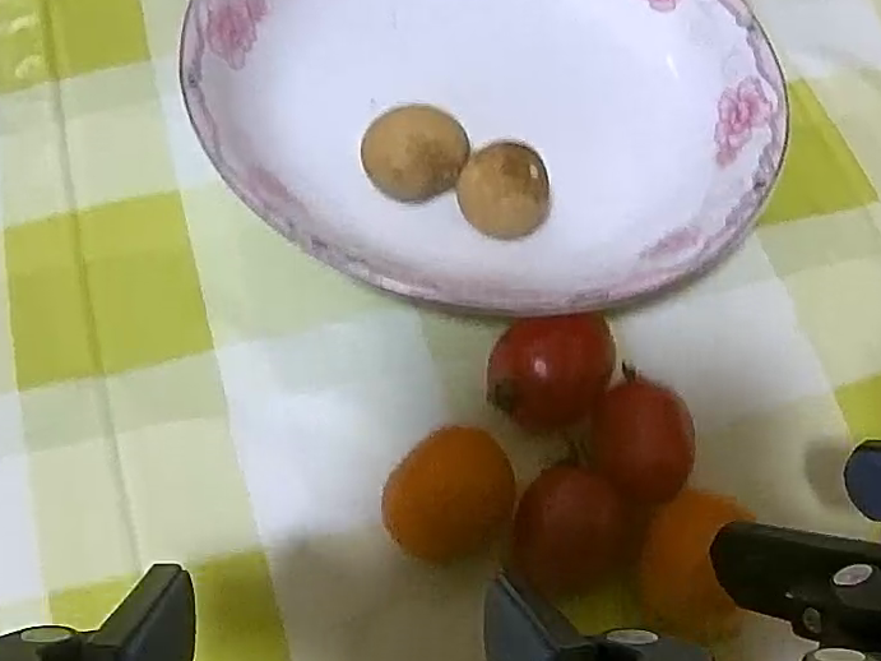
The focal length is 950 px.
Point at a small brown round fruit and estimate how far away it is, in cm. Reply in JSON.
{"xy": [500, 193], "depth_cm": 24.6}
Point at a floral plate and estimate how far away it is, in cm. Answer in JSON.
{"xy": [542, 14], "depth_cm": 30.5}
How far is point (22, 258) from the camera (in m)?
0.267
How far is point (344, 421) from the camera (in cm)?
24.7
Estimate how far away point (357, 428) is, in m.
0.247
